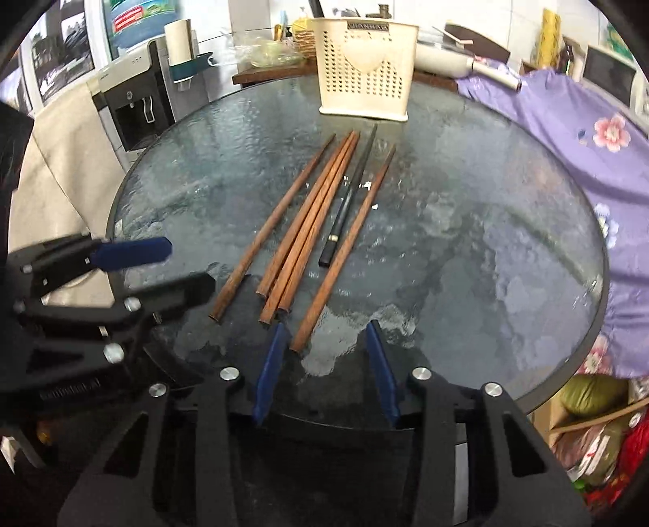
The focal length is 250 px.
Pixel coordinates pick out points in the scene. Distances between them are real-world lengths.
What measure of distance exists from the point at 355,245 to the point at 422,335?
0.256 feet

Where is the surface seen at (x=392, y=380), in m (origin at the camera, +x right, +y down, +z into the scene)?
(0.023, 0.040, 0.076)

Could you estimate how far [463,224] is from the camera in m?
0.188

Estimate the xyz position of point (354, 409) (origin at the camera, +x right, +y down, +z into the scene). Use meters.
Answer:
(0.016, 0.076, 0.112)

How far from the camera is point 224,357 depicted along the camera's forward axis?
13.0 cm

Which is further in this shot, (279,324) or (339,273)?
(339,273)

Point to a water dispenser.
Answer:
[129,110]

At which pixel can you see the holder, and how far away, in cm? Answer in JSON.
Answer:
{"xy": [366, 69], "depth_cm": 26.3}

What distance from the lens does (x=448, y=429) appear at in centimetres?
4.8

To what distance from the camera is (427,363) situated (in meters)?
0.124

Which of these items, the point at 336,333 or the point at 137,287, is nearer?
the point at 336,333

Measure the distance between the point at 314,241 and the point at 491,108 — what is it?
627 mm

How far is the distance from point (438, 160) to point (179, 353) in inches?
12.20

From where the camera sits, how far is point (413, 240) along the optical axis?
0.179 metres

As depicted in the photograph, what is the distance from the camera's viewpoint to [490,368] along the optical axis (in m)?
0.117

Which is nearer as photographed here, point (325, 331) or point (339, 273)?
point (325, 331)

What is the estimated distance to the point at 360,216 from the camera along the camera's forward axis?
18.7 centimetres

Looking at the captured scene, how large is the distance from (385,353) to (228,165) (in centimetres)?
25.8

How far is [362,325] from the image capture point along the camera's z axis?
141 mm
